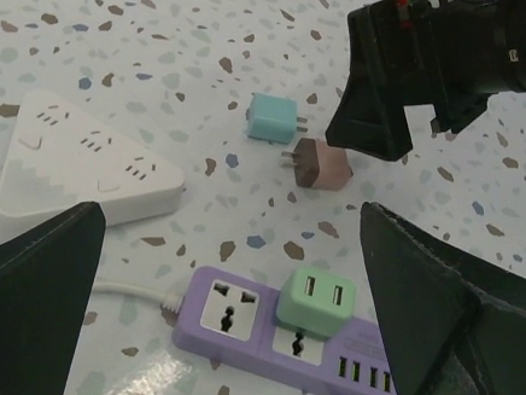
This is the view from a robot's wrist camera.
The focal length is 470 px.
Input: If this photo were mirrored horizontally, which would appear on the right, the white triangular power strip at (x=68, y=161) or the glossy purple power strip at (x=354, y=372)?
A) the glossy purple power strip
B) the white triangular power strip
Output: B
Input: In the camera view, does sliding the white triangular power strip at (x=68, y=161) away from the glossy purple power strip at (x=354, y=372) mean moving it right or left?
A) left
B) right
Output: A
Input: If this image were a map with north pointing up, which of the green plug at (x=316, y=301) or the glossy purple power strip at (x=354, y=372) would lie further north?
A) the glossy purple power strip
B) the green plug
Output: B
